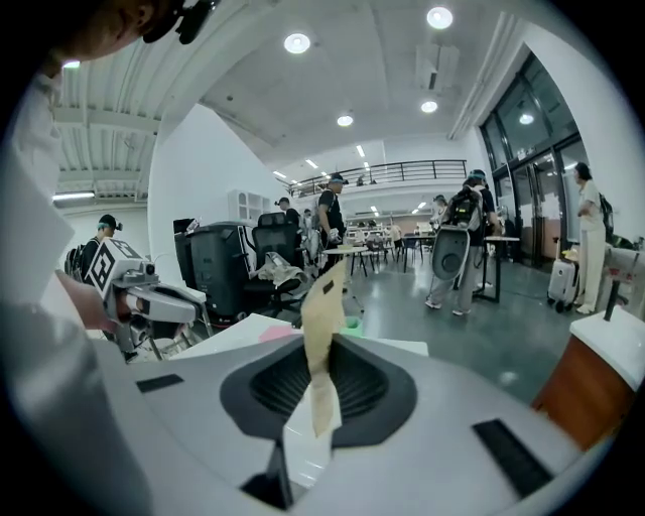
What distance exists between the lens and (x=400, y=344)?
404 mm

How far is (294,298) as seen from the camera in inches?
67.72

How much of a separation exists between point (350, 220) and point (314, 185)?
2304 mm

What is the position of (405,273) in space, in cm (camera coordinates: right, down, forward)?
(163.3, 30.3, 285.6)

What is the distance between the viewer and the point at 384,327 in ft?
4.158

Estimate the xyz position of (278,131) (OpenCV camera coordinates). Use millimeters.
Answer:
(-1976, -5444, 5233)

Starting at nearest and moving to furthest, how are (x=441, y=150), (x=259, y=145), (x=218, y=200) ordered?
(x=218, y=200), (x=441, y=150), (x=259, y=145)

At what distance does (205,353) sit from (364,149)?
27.160 ft

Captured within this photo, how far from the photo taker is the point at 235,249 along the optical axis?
1.402 meters

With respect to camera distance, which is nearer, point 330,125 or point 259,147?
point 330,125

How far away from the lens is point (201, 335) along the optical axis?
1163 millimetres

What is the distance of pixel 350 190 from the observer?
5719 millimetres

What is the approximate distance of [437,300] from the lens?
4.610 feet

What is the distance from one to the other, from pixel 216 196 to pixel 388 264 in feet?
13.507

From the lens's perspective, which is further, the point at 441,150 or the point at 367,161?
the point at 367,161

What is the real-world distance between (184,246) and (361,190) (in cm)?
580.7

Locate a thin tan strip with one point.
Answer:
(320, 324)

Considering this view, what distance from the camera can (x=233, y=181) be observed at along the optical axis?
2.613 meters
